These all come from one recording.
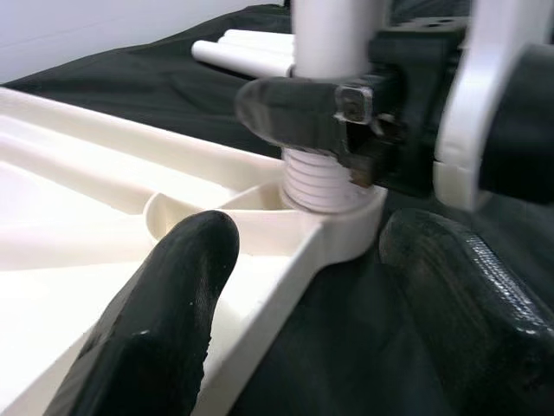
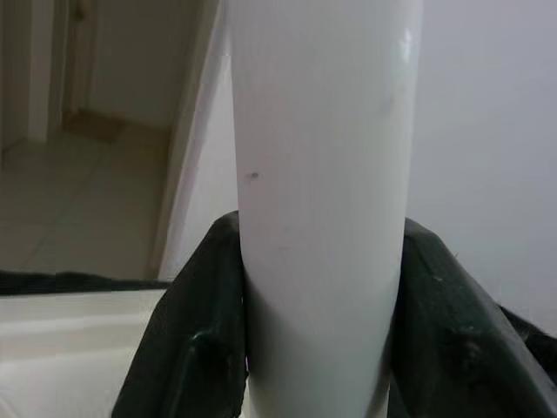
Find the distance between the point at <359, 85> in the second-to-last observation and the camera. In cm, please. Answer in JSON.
{"estimate_cm": 10.5}
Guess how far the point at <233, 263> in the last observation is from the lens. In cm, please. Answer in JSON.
{"estimate_cm": 6.5}
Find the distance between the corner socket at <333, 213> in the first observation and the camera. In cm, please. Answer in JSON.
{"estimate_cm": 16.4}
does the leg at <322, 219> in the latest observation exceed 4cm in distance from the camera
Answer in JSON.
{"estimate": true}
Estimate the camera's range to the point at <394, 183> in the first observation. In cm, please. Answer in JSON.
{"estimate_cm": 12.2}
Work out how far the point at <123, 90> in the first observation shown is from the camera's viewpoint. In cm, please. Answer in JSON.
{"estimate_cm": 35.3}
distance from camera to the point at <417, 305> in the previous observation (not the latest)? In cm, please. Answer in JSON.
{"estimate_cm": 8.0}
